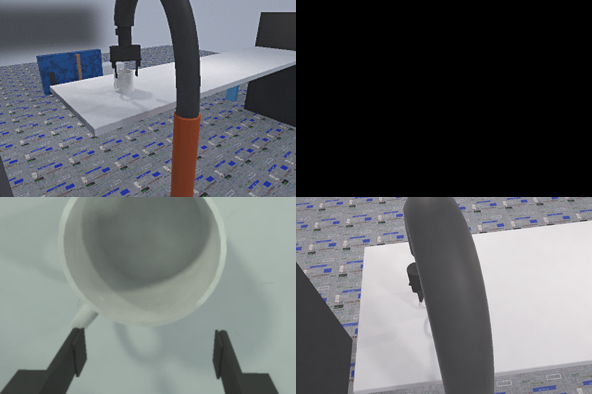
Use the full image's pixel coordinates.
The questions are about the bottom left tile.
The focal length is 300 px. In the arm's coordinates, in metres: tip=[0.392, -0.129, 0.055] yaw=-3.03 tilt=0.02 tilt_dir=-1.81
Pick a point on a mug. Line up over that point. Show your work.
Mug: pixel (141, 245)
Spot straight below the gripper: (154, 297)
Gap right in the image: about -0.011 m
Gap up in the image: about 0.047 m
Image right, in the arm's axes = (cos(yaw), sin(yaw)) = (cos(-3.03), sin(-3.03)) = (-0.994, -0.111)
Image up, in the arm's axes = (-sin(yaw), cos(yaw)) = (0.111, -0.994)
Move = gap right * image right + gap up * image up = -0.011 * (-0.994, -0.111) + 0.047 * (0.111, -0.994) = (0.016, -0.045) m
Goal = tip + move = (0.392, -0.129) + (0.016, -0.045) = (0.408, -0.174) m
Length of the move = sqrt(0.016^2 + (-0.045)^2) = 0.048 m
Lined up already (within 0.02 m)? 0.048 >= 0.02, so no
